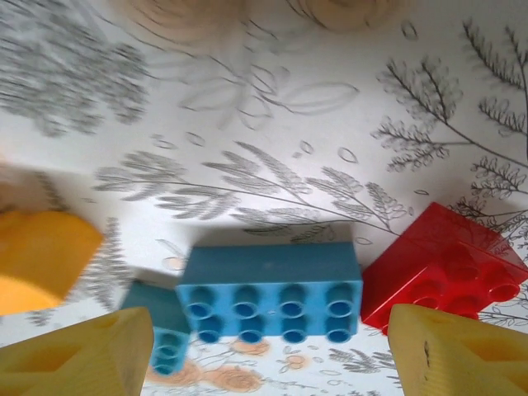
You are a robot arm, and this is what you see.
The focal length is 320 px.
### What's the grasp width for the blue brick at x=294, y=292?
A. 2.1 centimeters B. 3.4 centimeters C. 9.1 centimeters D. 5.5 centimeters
B

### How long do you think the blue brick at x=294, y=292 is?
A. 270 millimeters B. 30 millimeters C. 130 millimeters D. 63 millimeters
D

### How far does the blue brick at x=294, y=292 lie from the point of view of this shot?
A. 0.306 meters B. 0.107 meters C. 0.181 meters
B

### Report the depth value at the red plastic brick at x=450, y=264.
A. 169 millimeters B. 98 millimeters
B

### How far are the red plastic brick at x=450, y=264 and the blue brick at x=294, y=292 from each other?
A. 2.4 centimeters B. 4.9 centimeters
B

